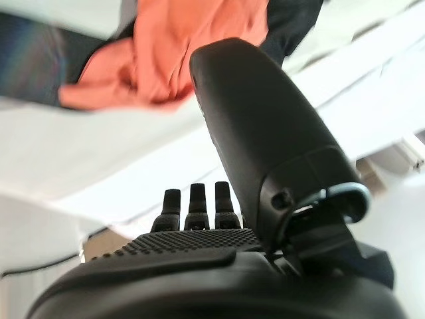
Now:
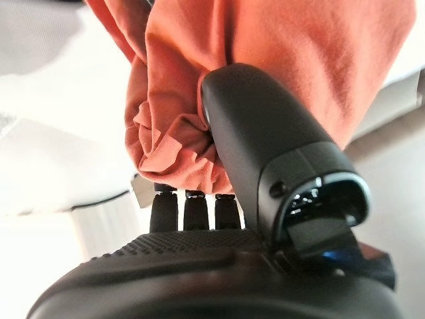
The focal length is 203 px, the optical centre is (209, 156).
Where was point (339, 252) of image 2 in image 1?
on the gripper
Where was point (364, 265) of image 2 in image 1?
on the gripper
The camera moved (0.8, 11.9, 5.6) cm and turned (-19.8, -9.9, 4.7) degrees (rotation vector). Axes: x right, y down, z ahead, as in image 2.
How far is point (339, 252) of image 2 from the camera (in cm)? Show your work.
Same point in image 1: it moves with the camera, so can't triangulate
Depth by eye ≈ 4.8 cm
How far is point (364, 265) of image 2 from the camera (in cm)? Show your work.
Same point in image 1: it moves with the camera, so can't triangulate
Depth by eye ≈ 4.8 cm
